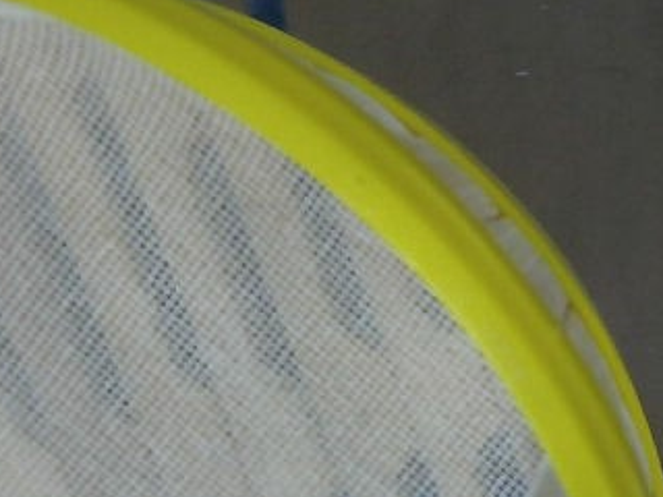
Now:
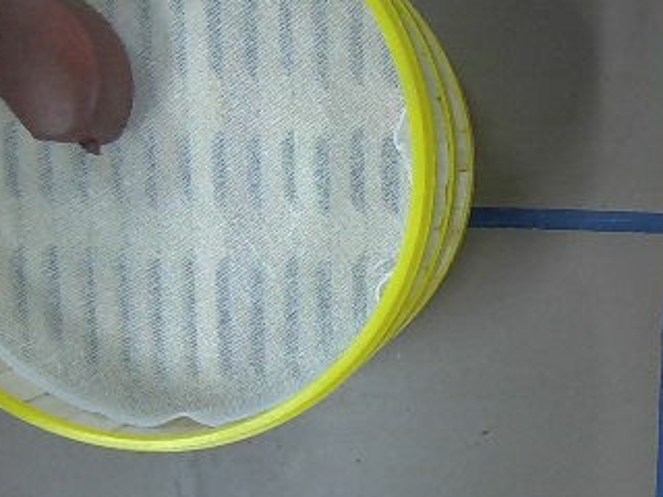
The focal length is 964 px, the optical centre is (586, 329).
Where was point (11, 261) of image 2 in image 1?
out of view
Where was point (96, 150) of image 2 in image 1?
out of view
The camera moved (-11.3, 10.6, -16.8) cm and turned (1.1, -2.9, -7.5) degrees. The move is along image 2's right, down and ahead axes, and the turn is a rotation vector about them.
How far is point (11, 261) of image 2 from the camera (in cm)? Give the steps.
Match in image 1: out of view, so can't triangulate
Estimated depth ≈ 38.4 cm
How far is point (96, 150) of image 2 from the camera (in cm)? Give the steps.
Match in image 1: out of view, so can't triangulate
Estimated depth ≈ 37.3 cm
